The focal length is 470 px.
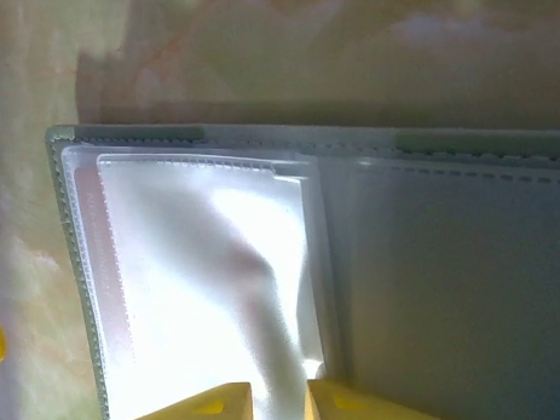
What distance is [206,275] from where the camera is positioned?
103mm

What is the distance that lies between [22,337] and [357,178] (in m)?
0.190

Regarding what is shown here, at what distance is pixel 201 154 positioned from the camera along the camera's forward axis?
96 mm

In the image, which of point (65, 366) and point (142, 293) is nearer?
point (142, 293)

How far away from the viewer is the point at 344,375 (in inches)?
3.46

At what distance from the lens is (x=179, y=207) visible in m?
0.102

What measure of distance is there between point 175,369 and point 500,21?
0.106m

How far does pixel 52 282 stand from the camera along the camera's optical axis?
16.9 cm

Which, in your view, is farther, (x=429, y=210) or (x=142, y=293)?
(x=142, y=293)

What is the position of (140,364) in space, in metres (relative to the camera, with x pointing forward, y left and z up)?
(0.134, 0.040, -0.045)

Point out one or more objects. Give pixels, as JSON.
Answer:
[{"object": "clear sleeve", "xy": [197, 278]}]

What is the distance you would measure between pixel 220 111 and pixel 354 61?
3.2 cm

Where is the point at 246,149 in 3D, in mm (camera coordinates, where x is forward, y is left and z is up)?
(90, 6, 11)

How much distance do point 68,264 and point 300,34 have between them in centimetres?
11.8

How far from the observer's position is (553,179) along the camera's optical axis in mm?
60

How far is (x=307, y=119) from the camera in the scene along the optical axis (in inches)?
3.30

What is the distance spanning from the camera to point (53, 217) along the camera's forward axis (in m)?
0.155
